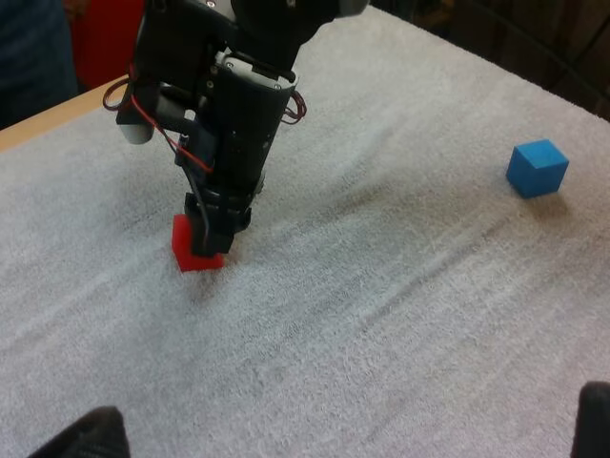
distance from camera to the surface at (352, 427)?
Depth: 43.0 cm.

With the surface at (153, 25) as zero, what's the depth of the surface at (88, 50)?
Close to 62.6 cm.

Distance from the surface at (215, 210) to the surface at (352, 427)?
Roughly 19.5 cm in a straight line.

Distance between the surface at (521, 317) and the surface at (528, 234) please
Just about 10.1 cm.

Range to the surface at (521, 317)?
The surface at (521, 317) sits about 49.4 cm away.

depth of the surface at (528, 234)
Roughly 55.9 cm.

Estimate, in the real 3D scene, the distance from the surface at (88, 50) to the surface at (153, 25).
It's about 71.4 cm.

